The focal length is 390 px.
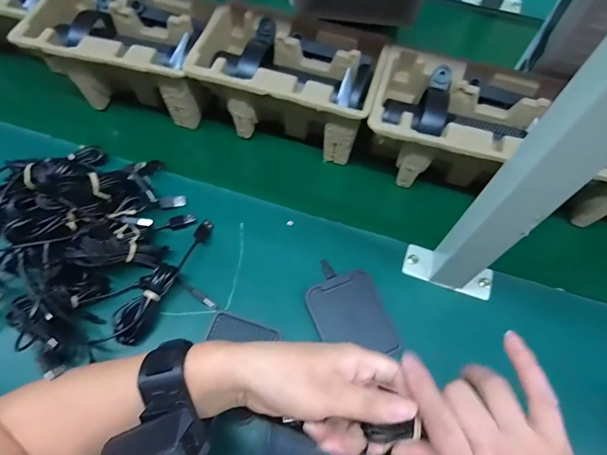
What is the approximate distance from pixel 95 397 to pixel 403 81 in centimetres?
47.5

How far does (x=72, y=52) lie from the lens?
465mm

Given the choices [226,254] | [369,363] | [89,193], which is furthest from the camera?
[226,254]

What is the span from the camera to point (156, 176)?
497 millimetres

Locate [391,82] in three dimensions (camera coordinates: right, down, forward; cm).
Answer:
(11.4, -18.7, 50.4)

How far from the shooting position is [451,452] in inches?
8.92

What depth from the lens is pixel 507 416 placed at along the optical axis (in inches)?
9.11

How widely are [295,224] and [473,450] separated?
30.9cm

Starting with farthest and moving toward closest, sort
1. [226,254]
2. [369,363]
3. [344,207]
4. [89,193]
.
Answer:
[344,207]
[226,254]
[89,193]
[369,363]

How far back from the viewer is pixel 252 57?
18.59 inches

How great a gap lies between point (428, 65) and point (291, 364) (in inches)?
15.88

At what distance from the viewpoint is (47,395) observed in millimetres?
267

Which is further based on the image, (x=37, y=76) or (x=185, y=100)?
(x=37, y=76)

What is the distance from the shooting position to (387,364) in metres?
0.27

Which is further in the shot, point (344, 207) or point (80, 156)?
point (344, 207)

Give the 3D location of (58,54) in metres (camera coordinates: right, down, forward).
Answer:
(-0.297, -0.210, 0.470)

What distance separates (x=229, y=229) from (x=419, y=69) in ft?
1.00

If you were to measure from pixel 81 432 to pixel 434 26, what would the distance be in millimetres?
837

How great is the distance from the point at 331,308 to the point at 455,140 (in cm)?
22.5

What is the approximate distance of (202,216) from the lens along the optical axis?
0.47 metres

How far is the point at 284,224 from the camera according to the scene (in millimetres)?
480

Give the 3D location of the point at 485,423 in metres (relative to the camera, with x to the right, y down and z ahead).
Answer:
(0.109, 0.117, 0.229)
